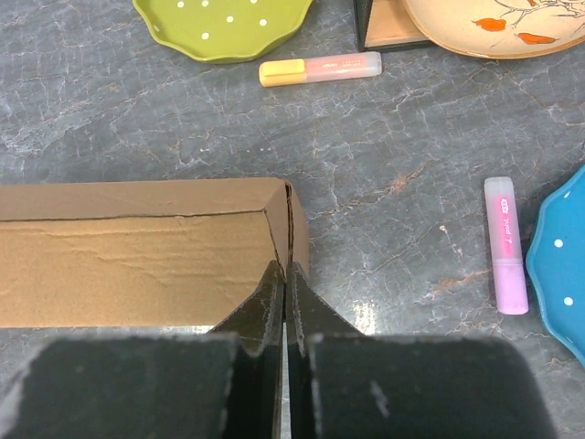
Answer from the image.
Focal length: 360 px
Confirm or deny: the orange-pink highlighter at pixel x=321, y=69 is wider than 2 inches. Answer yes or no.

no

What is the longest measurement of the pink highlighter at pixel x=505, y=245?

4.7 inches

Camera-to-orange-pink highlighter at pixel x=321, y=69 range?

13.4 inches

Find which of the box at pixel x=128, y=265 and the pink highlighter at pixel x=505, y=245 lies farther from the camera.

the pink highlighter

